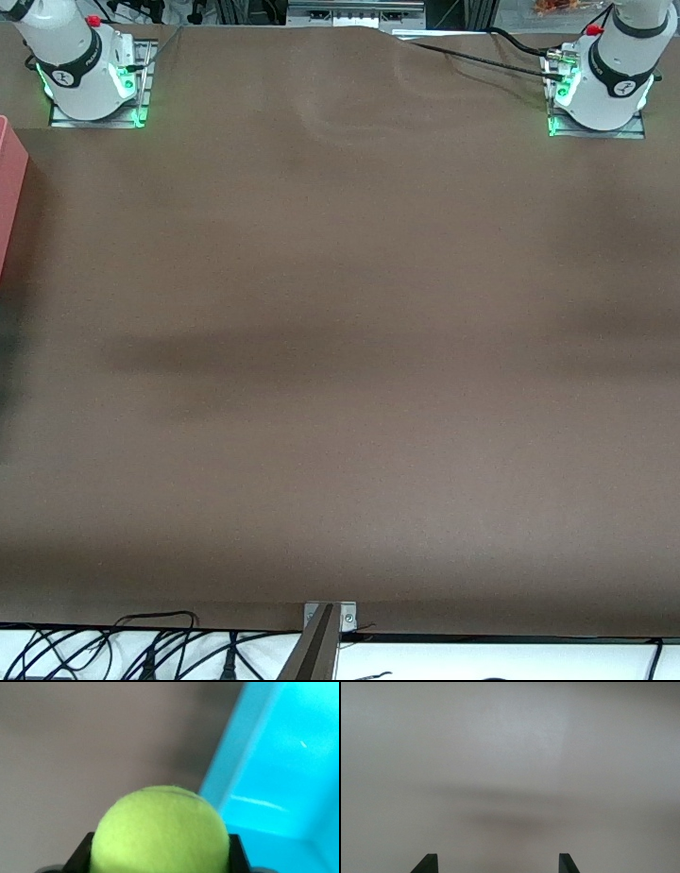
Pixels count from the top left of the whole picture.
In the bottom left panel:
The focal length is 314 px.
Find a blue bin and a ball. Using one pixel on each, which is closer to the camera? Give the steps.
Blue bin: at (330, 748), depth ~ 44.2 cm
Ball: at (160, 850), depth ~ 12.2 cm
Comparison: 12.2 < 44.2
Answer: ball
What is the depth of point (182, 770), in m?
0.424
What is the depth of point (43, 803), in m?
0.417
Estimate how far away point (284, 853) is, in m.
0.456
